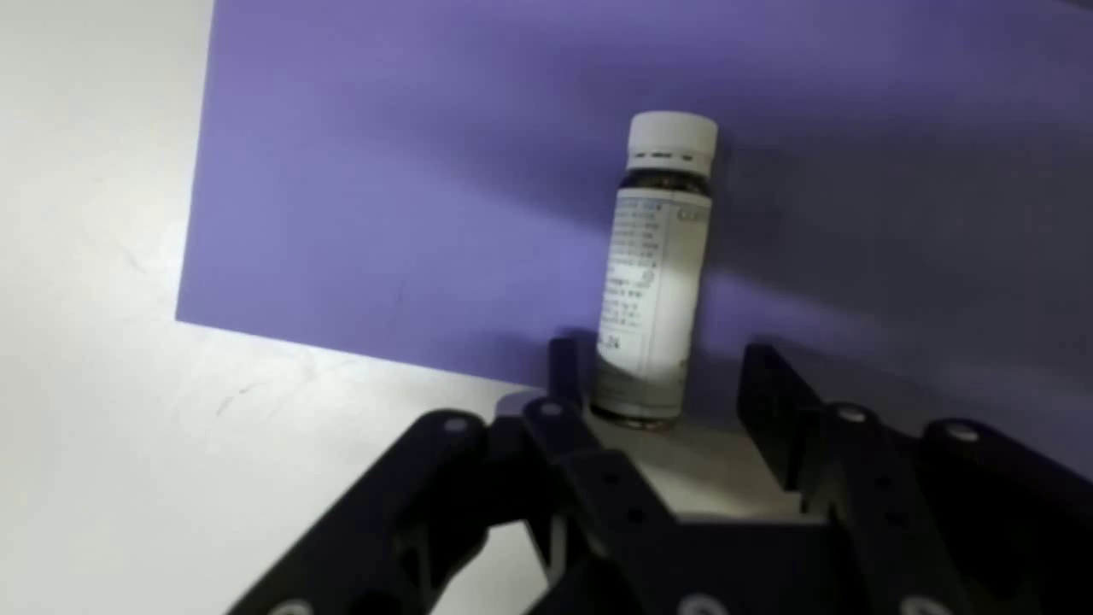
* **length (the bottle located at column 653, row 282) (cm):** 8.1
* **the bottle located at column 653, row 282 aperture needed (cm):** 2.5
* **the bottle located at column 653, row 282 distance to camera (cm):** 16.2
